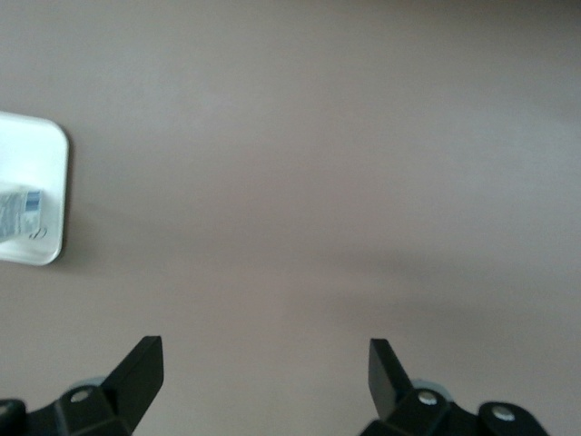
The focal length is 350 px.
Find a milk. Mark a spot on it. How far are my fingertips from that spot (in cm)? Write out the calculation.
Where the fingertips would meet: at (269, 347), depth: about 16.4 cm
Milk: at (18, 214), depth: about 49.9 cm
Forward = object depth - fingertip depth = 49.9 - 16.4 = 33.5 cm
Right of the fingertips: about -38.3 cm
Down from the fingertips: about -6.6 cm
Total distance = sqrt(forward^2 + right^2 + down^2) = sqrt(33.5^2 + (-38.3)^2 + (-6.6)^2) = 51.3 cm
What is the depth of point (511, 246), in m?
0.54
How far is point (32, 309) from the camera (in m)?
0.57
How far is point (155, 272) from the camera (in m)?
0.56
